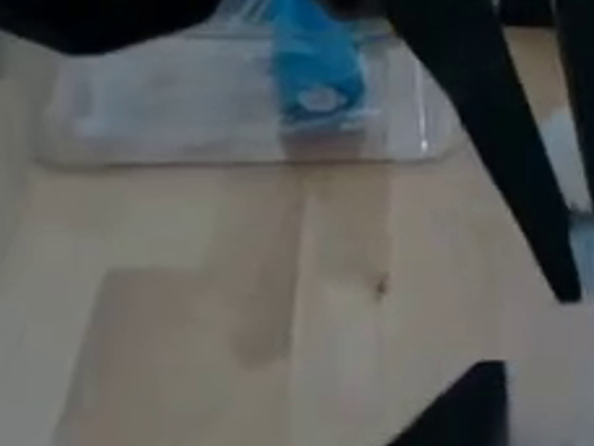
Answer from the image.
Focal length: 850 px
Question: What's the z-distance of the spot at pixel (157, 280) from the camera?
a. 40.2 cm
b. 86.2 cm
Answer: a. 40.2 cm

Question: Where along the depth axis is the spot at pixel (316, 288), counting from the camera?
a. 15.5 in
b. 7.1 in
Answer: a. 15.5 in

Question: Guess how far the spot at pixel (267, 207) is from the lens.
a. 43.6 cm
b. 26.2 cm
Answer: a. 43.6 cm

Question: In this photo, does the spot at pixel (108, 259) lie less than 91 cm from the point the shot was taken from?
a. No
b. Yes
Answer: b. Yes

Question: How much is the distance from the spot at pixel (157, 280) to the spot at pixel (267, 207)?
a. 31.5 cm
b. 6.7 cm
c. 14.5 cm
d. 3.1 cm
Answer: b. 6.7 cm

